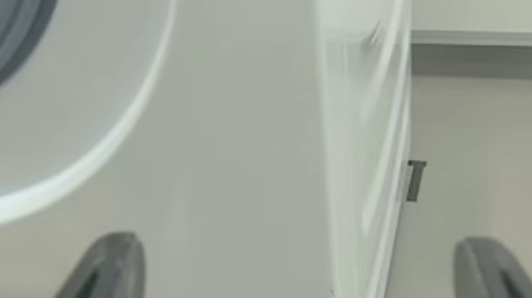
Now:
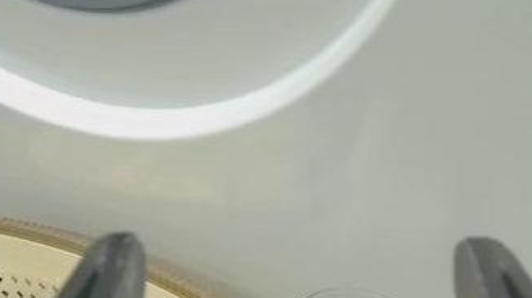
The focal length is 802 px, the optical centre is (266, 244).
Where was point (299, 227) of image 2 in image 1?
hidden
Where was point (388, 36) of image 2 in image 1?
[156, 118]
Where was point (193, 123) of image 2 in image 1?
[2, 212]
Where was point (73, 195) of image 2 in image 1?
out of view
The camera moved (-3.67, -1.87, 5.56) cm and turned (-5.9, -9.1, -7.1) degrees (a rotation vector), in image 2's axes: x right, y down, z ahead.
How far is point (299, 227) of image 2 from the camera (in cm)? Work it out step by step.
Match in image 1: hidden, so can't triangulate
Depth by eye ≈ 48.9 cm
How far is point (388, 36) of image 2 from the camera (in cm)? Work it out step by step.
Match in image 1: (156, 118)
Lens distortion: small
Without the rotation = (156, 118) rotated by (5.9, 9.1, 7.1) degrees = (305, 28)
Disparity in x = 305 - 388 = -83 px
Pixels from centre = 305 - 266 = 39 px
Depth = (focal length * move right - pixels from centre * move ahead) / disparity = (802 * (-3.67) - 39 * 5.56) / (-83) = (-2943.34 - 216.84) / (-83) = -3160.18 / (-83) = 38.1 cm
